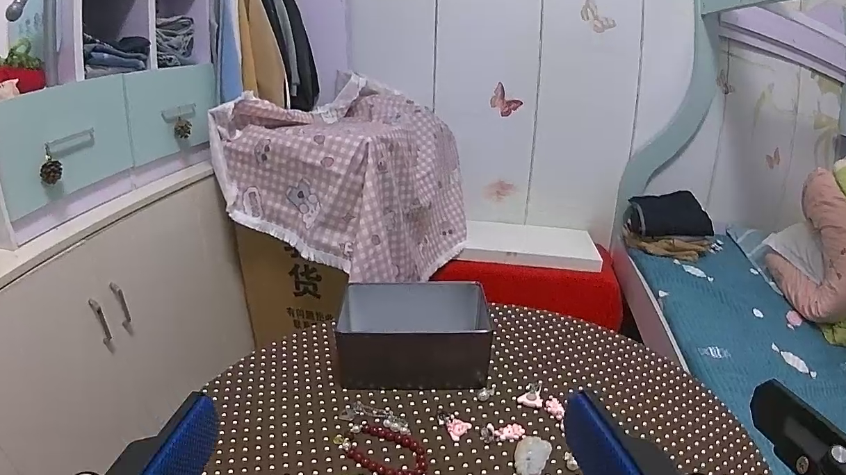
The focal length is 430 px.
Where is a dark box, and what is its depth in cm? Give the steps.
Position in the image: (399, 335)
Endpoints: (335, 335), (492, 335)
Size in the image = 492 − 335 = 157 px
Real size ≈ 14.0 cm
Depth = focal length × real size ÷ size in the image = 430 × 14.0 ÷ 157 = 38.3 cm
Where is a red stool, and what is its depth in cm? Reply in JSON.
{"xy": [576, 294], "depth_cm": 141.0}
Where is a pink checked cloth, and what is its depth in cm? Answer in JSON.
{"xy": [356, 180], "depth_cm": 97.6}
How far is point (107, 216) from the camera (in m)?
0.74
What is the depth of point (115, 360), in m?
0.77
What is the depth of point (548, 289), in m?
1.43
